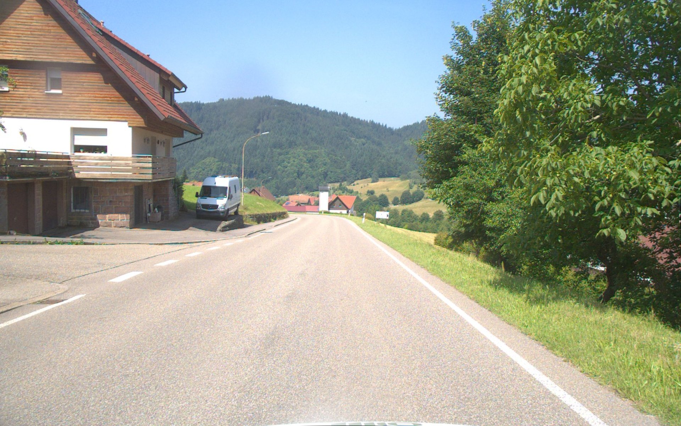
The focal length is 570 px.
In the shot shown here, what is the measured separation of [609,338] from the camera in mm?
6387

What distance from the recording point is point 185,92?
1426 inches

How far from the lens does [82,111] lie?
27.3m

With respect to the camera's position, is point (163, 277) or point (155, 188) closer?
point (163, 277)

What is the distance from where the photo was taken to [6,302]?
869cm

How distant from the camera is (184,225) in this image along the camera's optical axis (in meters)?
32.1

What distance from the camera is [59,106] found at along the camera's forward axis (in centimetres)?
2665

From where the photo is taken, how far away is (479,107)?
22.6 m

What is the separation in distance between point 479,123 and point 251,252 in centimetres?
1003

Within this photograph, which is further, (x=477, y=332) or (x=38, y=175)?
(x=38, y=175)

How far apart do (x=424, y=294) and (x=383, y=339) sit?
3.80m

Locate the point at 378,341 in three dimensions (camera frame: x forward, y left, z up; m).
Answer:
(6.60, -0.37, -1.45)

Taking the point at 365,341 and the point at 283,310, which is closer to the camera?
the point at 365,341

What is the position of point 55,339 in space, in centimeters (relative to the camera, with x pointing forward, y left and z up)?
(668, 339, -144)

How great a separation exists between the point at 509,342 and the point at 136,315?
16.6ft

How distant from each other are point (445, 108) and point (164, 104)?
1424 cm

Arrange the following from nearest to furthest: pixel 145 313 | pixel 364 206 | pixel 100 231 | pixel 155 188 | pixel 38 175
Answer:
1. pixel 145 313
2. pixel 38 175
3. pixel 100 231
4. pixel 155 188
5. pixel 364 206

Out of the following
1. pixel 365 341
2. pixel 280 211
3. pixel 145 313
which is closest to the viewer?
pixel 365 341

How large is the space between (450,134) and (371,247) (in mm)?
5401

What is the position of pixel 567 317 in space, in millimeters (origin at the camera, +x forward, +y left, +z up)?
(7890, -3055, -1423)

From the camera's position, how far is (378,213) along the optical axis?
209ft

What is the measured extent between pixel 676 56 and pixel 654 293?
174 inches

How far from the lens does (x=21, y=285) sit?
10246 mm
